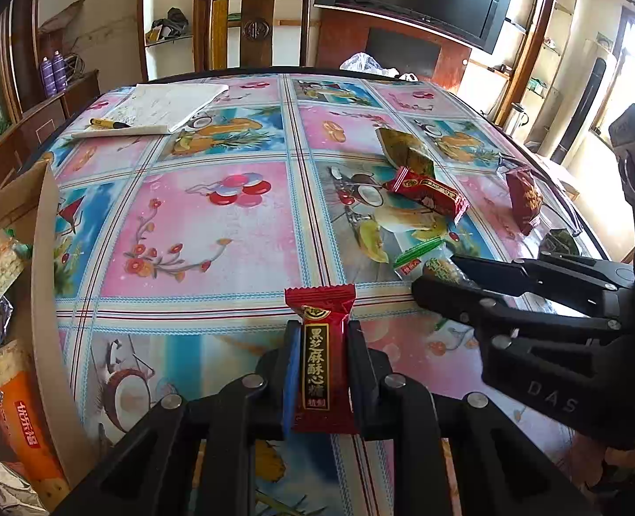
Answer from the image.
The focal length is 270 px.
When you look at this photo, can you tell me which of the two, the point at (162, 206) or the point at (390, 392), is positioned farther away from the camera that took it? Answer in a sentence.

The point at (162, 206) is further.

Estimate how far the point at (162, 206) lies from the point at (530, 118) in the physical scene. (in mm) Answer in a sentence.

That's roughly 2735 mm.

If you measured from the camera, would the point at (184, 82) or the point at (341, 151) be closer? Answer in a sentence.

I'd say the point at (341, 151).

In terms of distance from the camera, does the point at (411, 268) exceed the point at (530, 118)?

nope

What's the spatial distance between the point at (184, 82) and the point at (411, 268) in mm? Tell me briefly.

Just about 510 mm.

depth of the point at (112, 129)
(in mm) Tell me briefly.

Around 248 mm.

